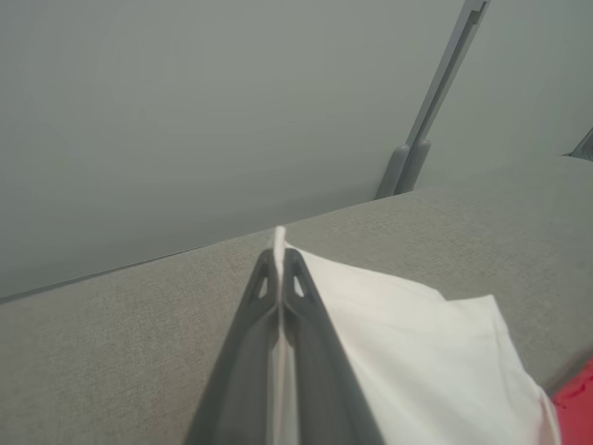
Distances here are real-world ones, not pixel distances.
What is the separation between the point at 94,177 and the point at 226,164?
15.5 centimetres

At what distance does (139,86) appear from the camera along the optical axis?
11.89 inches

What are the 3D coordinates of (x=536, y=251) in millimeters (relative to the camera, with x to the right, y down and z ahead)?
(242, 29, 304)

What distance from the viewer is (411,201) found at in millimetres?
350

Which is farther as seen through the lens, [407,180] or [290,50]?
[407,180]

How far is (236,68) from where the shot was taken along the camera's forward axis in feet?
1.08

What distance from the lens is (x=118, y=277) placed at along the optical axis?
210 mm

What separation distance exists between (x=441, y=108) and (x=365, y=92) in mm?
199

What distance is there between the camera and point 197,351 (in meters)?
0.17

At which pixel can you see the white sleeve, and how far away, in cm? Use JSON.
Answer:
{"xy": [415, 345], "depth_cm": 19.7}

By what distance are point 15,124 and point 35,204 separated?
9.1cm

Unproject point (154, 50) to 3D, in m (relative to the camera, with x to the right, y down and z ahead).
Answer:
(-0.136, -0.165, 0.287)

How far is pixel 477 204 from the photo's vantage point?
365 millimetres

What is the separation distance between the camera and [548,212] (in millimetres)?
377

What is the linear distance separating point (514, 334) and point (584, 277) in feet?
0.45

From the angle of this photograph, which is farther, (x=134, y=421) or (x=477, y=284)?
(x=477, y=284)

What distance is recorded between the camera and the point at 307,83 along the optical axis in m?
0.37

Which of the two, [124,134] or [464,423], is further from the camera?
[124,134]
